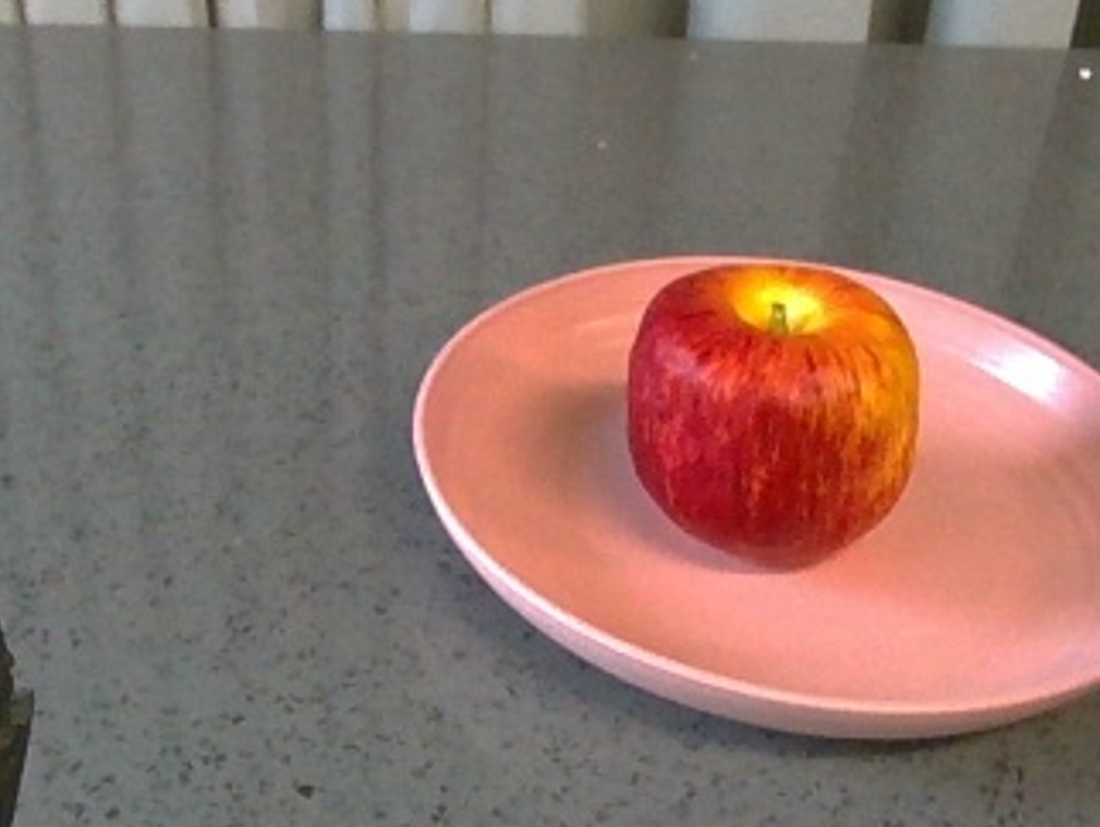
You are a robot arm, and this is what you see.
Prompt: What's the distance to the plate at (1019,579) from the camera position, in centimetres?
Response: 33.5 cm

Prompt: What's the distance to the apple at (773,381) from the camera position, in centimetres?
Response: 30.2 cm

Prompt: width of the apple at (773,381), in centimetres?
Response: 6.7 cm

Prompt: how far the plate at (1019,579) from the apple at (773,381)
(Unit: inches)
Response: 3.6 in

